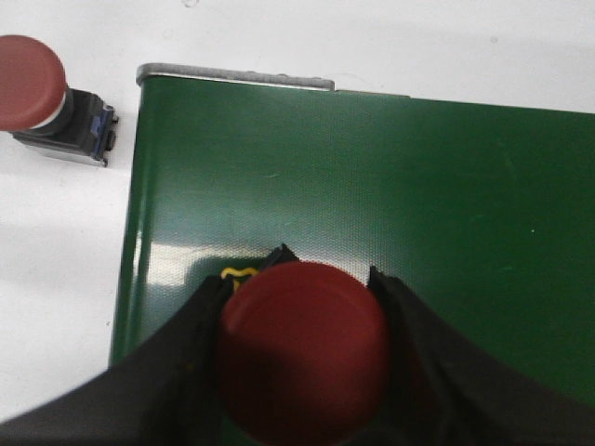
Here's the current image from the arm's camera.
how far between pixel [254, 79] and pixel [350, 77]
A) 25 millimeters B) 50 millimeters C) 98 millimeters

C) 98 millimeters

how far is it pixel [573, 220] to pixel [36, 328]
A) 140 millimeters B) 77 millimeters C) 253 millimeters D) 43 millimeters

C) 253 millimeters

Let me know the depth of pixel [254, 79].
A) 187 millimeters B) 87 millimeters

A) 187 millimeters

From the camera, how far is pixel [78, 404]?
A) 98 millimeters B) 66 millimeters C) 29 millimeters D) 44 millimeters

B) 66 millimeters

